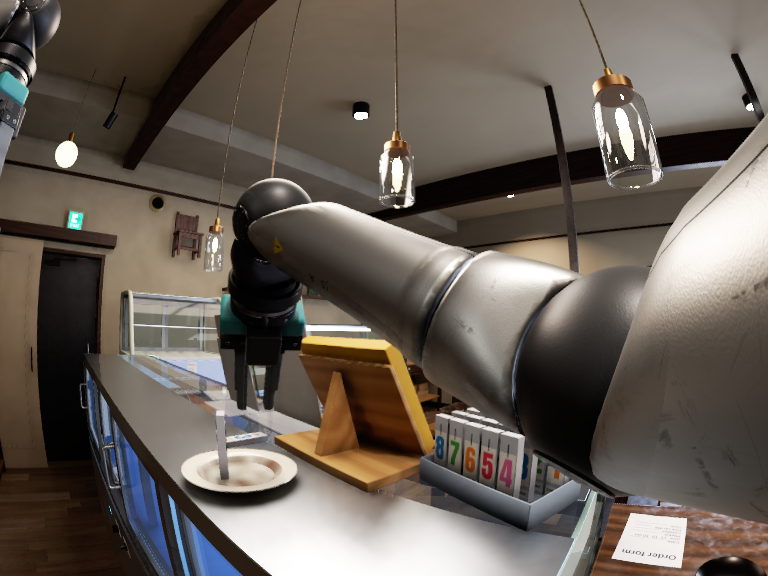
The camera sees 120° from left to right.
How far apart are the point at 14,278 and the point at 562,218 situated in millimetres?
6558

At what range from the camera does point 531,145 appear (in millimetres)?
3306

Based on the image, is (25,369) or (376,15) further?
(25,369)

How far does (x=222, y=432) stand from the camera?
431 mm

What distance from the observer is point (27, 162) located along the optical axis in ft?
6.756

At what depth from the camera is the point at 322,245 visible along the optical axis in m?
0.213

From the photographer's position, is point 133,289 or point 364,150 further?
point 364,150

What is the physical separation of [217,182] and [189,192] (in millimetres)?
375

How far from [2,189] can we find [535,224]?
258.86 inches

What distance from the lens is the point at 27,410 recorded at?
1.954 meters

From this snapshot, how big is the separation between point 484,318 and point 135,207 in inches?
151.90

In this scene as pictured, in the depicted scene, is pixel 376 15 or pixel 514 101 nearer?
pixel 376 15

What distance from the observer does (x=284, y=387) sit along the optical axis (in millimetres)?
805

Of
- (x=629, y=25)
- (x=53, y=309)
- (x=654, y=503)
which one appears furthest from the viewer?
(x=53, y=309)

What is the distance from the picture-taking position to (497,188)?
3867mm

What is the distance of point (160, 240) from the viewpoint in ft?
10.480

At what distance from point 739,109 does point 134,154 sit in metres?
5.461

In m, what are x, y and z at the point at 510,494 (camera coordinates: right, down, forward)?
(0.146, 0.238, 0.359)

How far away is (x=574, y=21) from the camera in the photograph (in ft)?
5.252

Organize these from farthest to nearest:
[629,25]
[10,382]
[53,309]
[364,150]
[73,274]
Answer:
[364,150] > [73,274] > [53,309] > [10,382] > [629,25]

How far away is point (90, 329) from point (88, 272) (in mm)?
535

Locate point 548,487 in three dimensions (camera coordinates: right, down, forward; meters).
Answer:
(0.204, 0.247, 0.377)

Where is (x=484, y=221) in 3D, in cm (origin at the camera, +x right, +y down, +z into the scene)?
(164.3, -108.7, 577.7)
